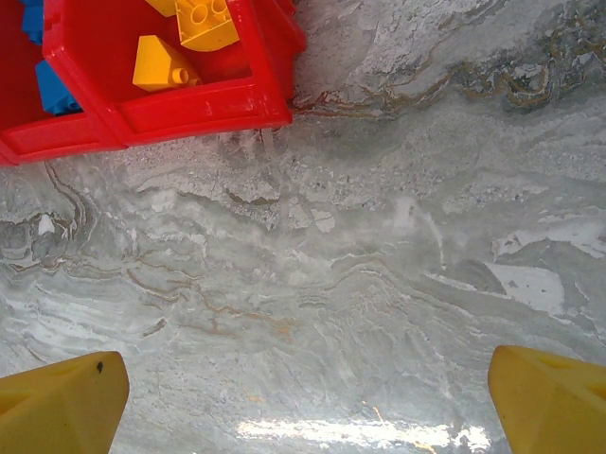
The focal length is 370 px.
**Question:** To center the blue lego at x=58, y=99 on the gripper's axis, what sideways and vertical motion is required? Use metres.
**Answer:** 0.180 m left; 0.042 m up

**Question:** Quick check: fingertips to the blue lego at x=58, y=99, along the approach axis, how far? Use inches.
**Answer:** 8.4 in

